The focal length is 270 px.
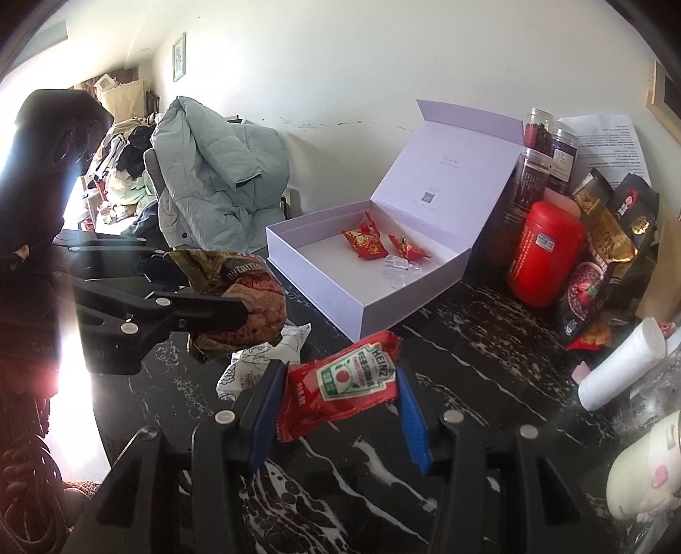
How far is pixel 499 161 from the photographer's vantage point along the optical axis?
367mm

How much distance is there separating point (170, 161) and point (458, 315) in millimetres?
855

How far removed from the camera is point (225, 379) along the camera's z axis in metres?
0.203

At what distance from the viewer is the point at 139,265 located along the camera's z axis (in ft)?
0.447

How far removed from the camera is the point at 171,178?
2.145ft

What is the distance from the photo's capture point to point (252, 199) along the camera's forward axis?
89.3 centimetres

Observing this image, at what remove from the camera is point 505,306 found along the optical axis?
1.160ft

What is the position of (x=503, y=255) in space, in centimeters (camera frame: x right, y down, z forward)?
(28.7, -4.2, 40.8)

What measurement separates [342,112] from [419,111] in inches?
10.09

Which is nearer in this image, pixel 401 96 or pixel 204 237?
pixel 401 96

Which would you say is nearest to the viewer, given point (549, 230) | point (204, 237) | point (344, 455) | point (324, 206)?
point (344, 455)

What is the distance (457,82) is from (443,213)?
36.5cm

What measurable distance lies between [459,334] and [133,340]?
12.97 inches

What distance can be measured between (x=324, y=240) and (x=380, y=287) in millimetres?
157

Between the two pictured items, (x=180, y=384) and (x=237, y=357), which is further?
(x=180, y=384)

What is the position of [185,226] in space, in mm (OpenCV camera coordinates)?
(-498, -171, 751)

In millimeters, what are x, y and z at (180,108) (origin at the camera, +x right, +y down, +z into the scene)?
(-563, -616, 688)

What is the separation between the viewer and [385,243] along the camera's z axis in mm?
475

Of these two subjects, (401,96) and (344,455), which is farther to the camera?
(401,96)

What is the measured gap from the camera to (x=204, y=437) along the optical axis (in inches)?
2.42

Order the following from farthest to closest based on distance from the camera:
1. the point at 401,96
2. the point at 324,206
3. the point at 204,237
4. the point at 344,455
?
1. the point at 324,206
2. the point at 204,237
3. the point at 401,96
4. the point at 344,455

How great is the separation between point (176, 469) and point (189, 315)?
2.75 inches

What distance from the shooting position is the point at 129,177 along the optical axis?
149.6 centimetres
